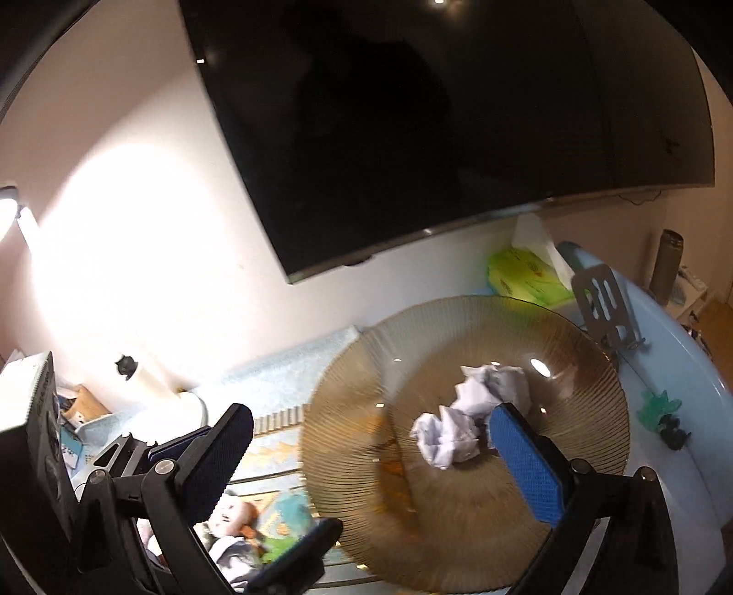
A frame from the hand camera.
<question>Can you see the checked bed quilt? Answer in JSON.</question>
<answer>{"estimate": false}</answer>
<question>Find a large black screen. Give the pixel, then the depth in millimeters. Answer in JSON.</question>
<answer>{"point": [435, 128], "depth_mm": 167}</answer>
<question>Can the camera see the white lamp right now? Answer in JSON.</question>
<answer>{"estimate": true}</answer>
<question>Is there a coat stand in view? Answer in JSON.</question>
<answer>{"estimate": false}</answer>
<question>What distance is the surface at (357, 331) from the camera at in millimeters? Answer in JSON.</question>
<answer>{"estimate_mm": 389}</answer>
